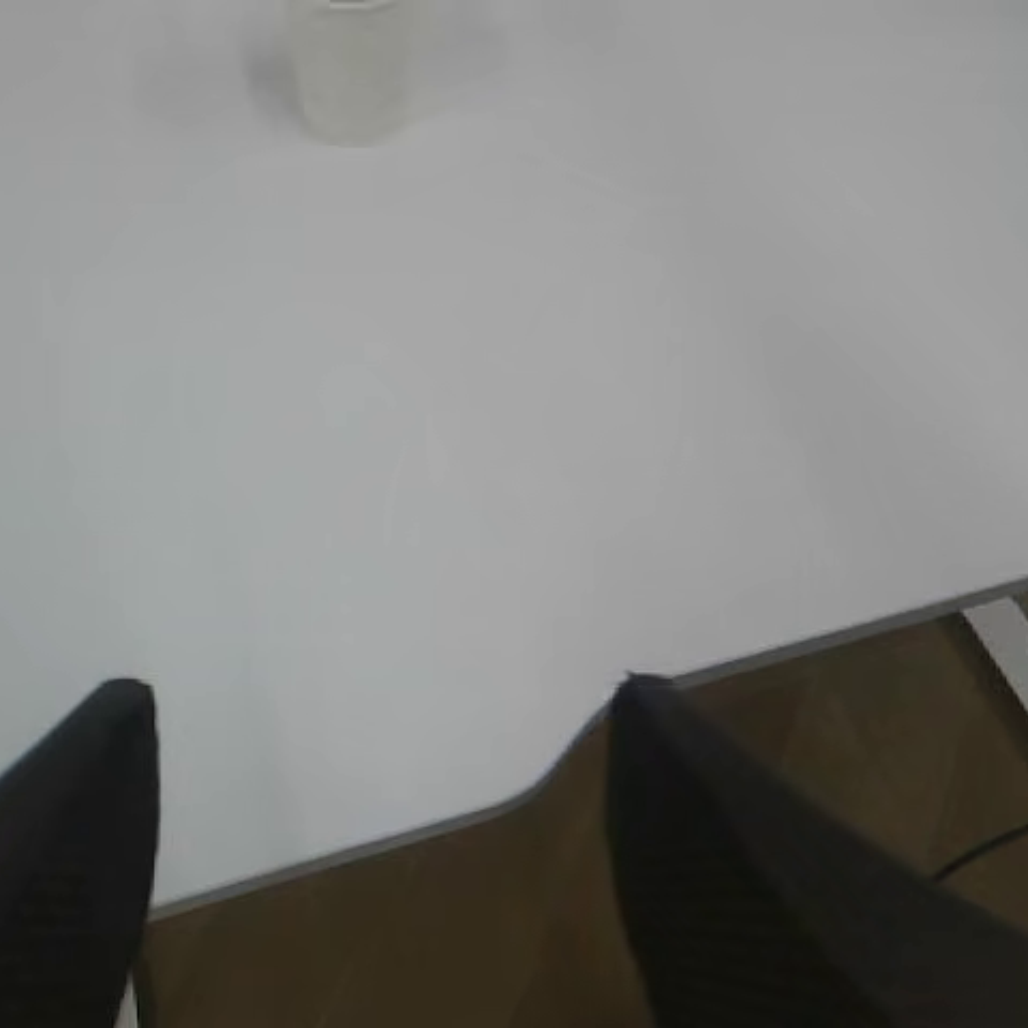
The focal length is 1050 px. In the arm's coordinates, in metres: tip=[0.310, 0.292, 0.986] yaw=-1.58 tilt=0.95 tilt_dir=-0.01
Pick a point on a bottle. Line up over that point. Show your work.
Bottle: pixel (348, 43)
Where the gripper would land: (370, 1015)
Error right in the picture ≈ -0.011 m
Error up in the picture ≈ 0.370 m
Picture right, in the arm's axes = (cos(yaw), sin(yaw)) = (cos(-1.58), sin(-1.58)) = (-0.009, -1.000)
Picture up, in the arm's axes = (-sin(yaw), cos(yaw)) = (1.000, -0.009)
Move = error right × picture right + error up × picture up = -0.011 × (-0.009, -1.000) + 0.370 × (1.000, -0.009) = (0.370, 0.008) m
Target = tip + move = (0.310, 0.292) + (0.370, 0.008) = (0.680, 0.300) m
Distance to move = √(0.370² + 0.008²) = 0.370 m
Already lined up (within 0.02 m)? 0.370 ≥ 0.02, so no
